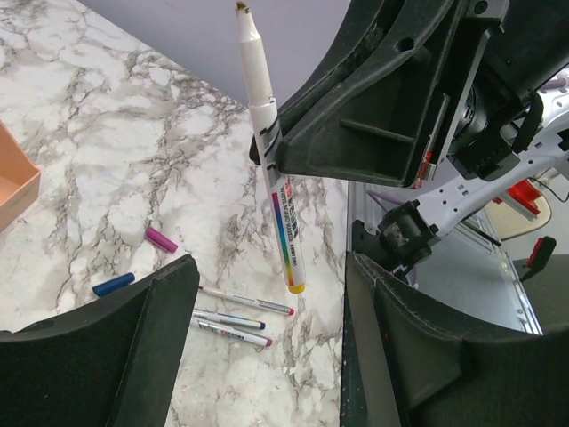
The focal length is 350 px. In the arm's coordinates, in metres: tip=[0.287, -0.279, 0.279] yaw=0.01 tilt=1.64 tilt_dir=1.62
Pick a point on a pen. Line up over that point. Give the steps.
Pen: at (263, 111)
Spot straight below the gripper: (134, 417)
Error right in the image ≈ -0.031 m (measured parallel to the ground, though from here the point appears right of the landing spot)
Error up in the image ≈ 0.018 m
Image right, in the arm's axes = (cos(yaw), sin(yaw)) = (cos(0.01), sin(0.01)) = (1.000, 0.010)
Image up, in the arm's axes = (-sin(yaw), cos(yaw)) = (-0.010, 1.000)
Move = error right × image right + error up × image up = -0.031 × (1.000, 0.010) + 0.018 × (-0.010, 1.000) = (-0.031, 0.018) m
New position = tip + move = (0.287, -0.279) + (-0.031, 0.018) = (0.256, -0.261) m
Length of the move = √((-0.031)² + 0.018²) = 0.036 m
Lined up before the move (within 0.02 m)? 0.036 ≥ 0.02, so no
